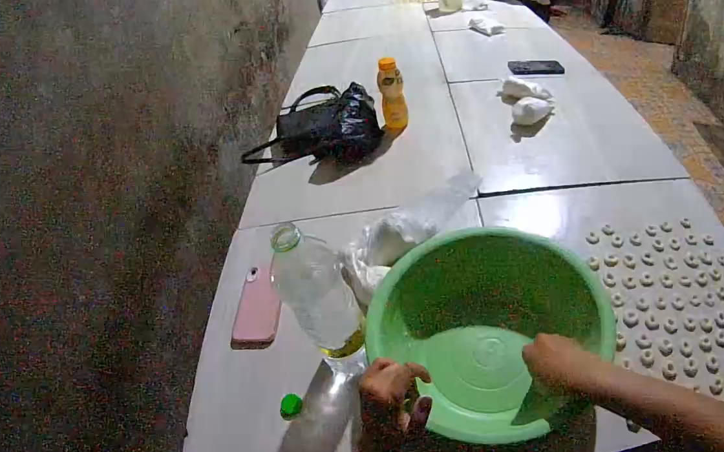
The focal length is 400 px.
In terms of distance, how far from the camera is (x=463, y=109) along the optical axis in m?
0.934

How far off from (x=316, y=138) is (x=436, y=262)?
0.488 meters

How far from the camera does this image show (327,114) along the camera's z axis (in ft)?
2.978

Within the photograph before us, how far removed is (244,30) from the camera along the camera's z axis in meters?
1.692

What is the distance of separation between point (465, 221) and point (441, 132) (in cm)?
29.2

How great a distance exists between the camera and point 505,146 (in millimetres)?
800

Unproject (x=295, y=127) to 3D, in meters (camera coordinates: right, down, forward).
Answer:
(-0.166, -0.244, 0.955)

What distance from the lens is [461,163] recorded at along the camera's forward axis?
30.68 inches

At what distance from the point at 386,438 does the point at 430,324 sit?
0.600ft

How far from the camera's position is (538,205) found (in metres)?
0.680

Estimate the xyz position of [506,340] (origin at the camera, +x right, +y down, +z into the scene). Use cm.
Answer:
(20.6, 16.4, 52.8)

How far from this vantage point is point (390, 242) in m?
0.623

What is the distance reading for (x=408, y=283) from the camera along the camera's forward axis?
1.696 ft

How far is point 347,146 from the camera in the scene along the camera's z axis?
0.841 metres

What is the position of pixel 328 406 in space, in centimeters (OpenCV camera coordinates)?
(-5.2, 24.7, 50.9)
